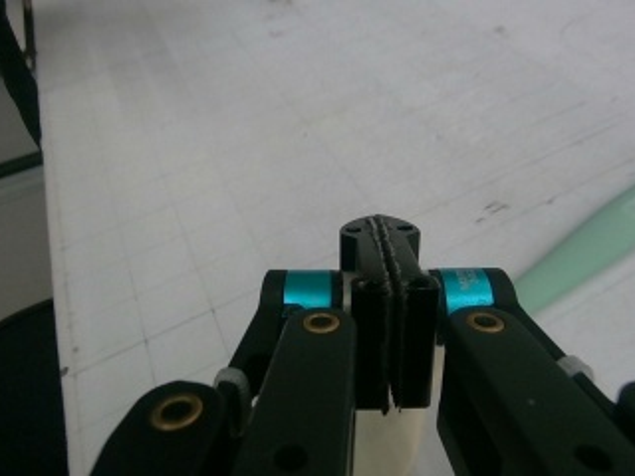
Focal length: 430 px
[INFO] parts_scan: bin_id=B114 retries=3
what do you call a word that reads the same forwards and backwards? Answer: It's called a palindrome.
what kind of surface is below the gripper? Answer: white surface with faint grid lines
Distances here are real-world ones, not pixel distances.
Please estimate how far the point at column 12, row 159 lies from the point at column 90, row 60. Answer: 1.369 m
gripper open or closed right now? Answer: The gripper is closed, with its two fingertips pressed together.
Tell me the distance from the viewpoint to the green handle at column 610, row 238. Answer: 0.148 m
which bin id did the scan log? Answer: bin B114
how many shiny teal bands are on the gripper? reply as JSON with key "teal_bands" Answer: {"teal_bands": 2}
